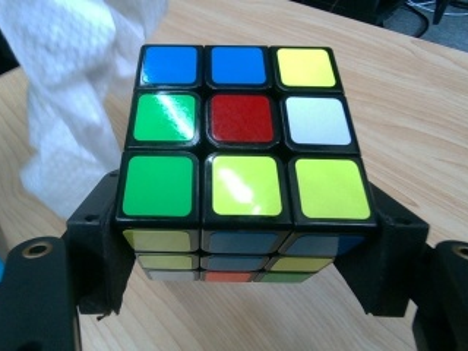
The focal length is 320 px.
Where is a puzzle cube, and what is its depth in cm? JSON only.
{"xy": [240, 138], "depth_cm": 6.7}
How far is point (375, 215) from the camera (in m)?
0.064
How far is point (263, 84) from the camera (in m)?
0.071
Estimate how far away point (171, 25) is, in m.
0.401
